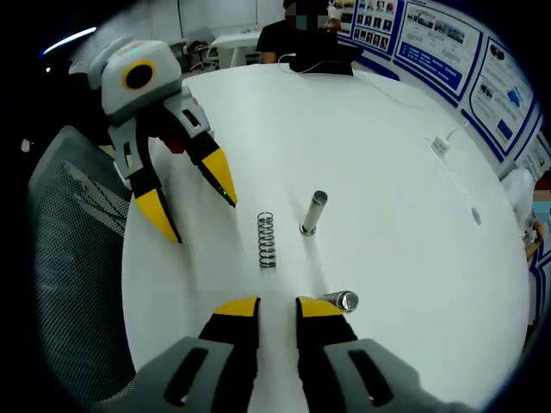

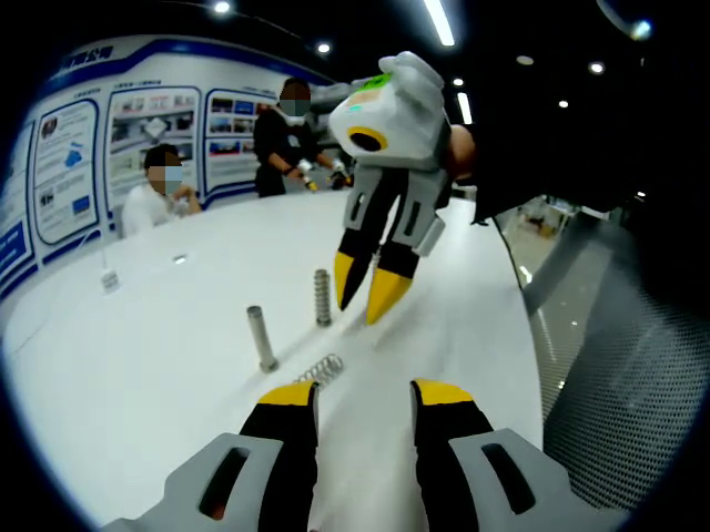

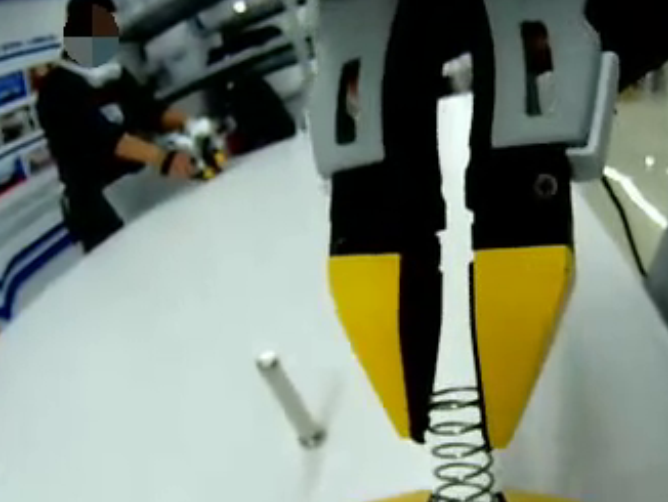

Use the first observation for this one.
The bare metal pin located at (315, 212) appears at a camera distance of 0.14 m.
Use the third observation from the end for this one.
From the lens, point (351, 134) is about 0.27 m away.
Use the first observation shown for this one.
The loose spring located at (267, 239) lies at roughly 0.18 m from the camera.
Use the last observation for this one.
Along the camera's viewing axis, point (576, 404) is 0.18 m out.
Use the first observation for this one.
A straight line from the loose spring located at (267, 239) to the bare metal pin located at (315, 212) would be 0.06 m long.
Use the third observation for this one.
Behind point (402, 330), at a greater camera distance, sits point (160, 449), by 0.16 m.
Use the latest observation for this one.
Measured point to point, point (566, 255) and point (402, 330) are 0.04 m apart.
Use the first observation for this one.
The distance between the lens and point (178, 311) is 0.14 m.
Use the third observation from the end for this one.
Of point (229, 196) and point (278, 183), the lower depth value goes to point (229, 196).
